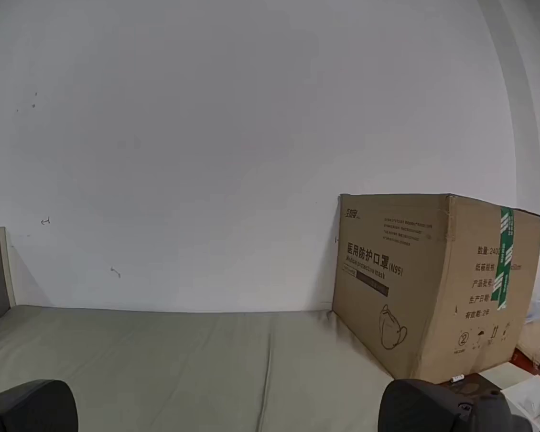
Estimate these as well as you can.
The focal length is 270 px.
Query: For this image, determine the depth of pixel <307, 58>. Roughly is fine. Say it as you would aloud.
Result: one thousand fifty-eight millimetres
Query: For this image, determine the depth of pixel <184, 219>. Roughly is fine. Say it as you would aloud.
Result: one thousand four millimetres
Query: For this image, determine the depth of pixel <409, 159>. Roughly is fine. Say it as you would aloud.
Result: one thousand one hundred forty-nine millimetres
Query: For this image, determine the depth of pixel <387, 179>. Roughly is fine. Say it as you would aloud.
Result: one thousand one hundred thirty-six millimetres
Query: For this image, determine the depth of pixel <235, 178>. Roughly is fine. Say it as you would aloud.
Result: one thousand thirty-four millimetres
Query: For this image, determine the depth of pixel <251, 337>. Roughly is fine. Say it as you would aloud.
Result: eight hundred forty millimetres
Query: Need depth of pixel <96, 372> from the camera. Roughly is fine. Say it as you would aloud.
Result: five hundred twenty-four millimetres
